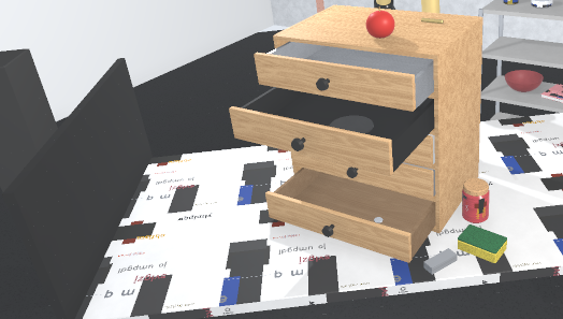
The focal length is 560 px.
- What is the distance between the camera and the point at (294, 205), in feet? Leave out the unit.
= 4.4
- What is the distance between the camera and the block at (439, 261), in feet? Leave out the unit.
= 3.9
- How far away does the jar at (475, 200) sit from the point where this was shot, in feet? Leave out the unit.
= 4.1
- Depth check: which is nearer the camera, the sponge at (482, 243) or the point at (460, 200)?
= sponge at (482, 243)
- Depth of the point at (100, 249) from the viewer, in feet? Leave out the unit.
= 4.6
